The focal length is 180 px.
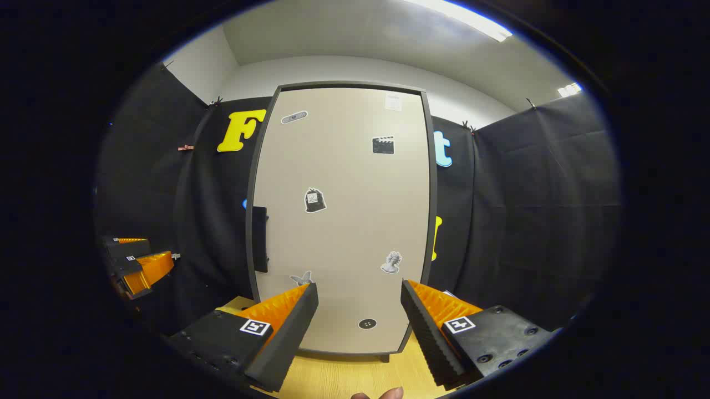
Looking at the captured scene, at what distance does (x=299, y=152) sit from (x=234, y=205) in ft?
2.180

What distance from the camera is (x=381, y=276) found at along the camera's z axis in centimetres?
28.9

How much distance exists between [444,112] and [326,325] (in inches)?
54.63

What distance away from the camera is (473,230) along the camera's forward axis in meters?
0.853

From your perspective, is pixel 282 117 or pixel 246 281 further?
pixel 246 281

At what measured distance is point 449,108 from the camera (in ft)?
3.216

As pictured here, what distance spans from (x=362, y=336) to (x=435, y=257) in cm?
71.6

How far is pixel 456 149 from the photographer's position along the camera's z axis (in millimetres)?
915

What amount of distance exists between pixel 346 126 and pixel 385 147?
8.7 centimetres

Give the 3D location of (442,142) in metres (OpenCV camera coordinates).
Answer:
(0.517, -0.407, 0.900)

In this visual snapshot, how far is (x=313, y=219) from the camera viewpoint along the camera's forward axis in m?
0.295

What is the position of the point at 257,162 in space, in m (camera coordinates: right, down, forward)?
(-0.192, -0.091, 0.299)

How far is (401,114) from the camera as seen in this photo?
0.312 metres

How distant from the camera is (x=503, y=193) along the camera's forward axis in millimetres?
686

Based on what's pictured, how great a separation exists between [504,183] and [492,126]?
423 millimetres

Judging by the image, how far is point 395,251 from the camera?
292mm

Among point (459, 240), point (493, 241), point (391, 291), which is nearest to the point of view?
point (391, 291)

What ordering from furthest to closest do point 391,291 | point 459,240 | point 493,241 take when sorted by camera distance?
point 459,240
point 493,241
point 391,291

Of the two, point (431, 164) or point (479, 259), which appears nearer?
point (431, 164)

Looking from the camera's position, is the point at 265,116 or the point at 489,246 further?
the point at 489,246

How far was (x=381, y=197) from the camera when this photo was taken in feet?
0.980

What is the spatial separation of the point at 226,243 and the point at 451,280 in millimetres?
1267

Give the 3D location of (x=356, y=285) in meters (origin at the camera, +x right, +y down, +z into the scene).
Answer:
(0.002, 0.168, 0.287)
